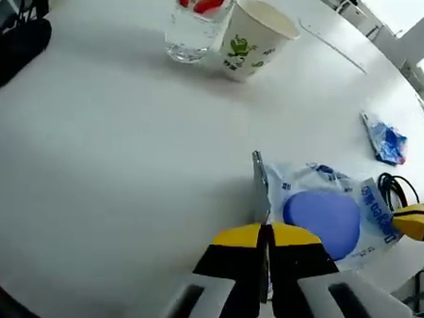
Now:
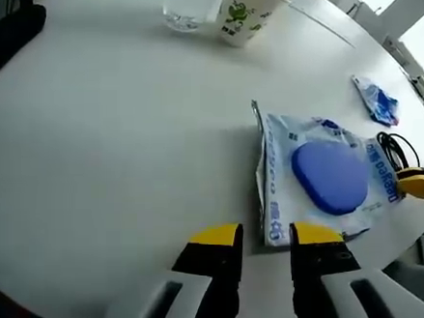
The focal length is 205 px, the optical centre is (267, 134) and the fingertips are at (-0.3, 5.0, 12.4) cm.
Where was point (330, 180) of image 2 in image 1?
[321, 227]
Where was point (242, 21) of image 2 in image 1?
[244, 57]
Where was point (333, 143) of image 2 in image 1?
[326, 189]
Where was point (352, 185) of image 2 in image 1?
[343, 231]
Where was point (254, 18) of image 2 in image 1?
[256, 55]
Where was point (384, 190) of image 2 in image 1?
[379, 231]
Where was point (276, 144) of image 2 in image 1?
[271, 195]
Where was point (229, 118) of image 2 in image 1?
[226, 165]
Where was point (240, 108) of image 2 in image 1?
[235, 153]
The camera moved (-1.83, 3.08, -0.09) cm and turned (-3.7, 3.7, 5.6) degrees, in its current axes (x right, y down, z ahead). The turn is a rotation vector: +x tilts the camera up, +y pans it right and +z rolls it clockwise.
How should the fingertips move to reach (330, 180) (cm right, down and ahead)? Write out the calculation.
In image 1: (321, 227)
Lens distortion: too large to triangulate
Depth by eye ≈ 17.8 cm
Right of the camera ≈ 5.8 cm
Down from the camera ≈ 4.1 cm
Offset = (right, down, depth) - fingertips = (5.8, 4.1, 17.8) - (-0.3, 5.0, 12.4) = (6.1, -0.9, 5.4) cm
Between the fingers? no
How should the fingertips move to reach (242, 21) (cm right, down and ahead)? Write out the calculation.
In image 1: (244, 57)
Lens distortion: too large to triangulate
Depth by eye ≈ 19.2 cm
Right of the camera ≈ -2.6 cm
Down from the camera ≈ -12.0 cm
Offset = (right, down, depth) - fingertips = (-2.6, -12.0, 19.2) - (-0.3, 5.0, 12.4) = (-2.3, -17.0, 6.8) cm
Between the fingers? no
